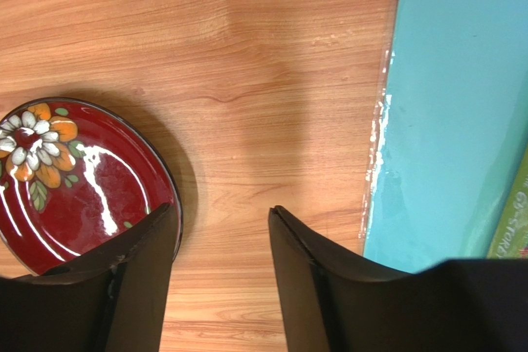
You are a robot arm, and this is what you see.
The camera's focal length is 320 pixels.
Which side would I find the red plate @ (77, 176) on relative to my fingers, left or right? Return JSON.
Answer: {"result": "left"}
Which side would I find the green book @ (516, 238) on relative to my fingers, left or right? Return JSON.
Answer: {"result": "right"}
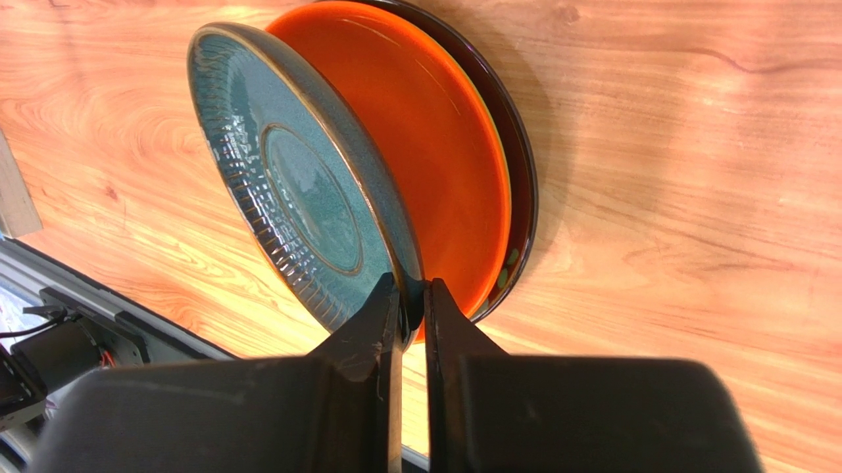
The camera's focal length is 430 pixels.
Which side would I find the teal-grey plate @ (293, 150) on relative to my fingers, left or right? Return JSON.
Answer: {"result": "left"}
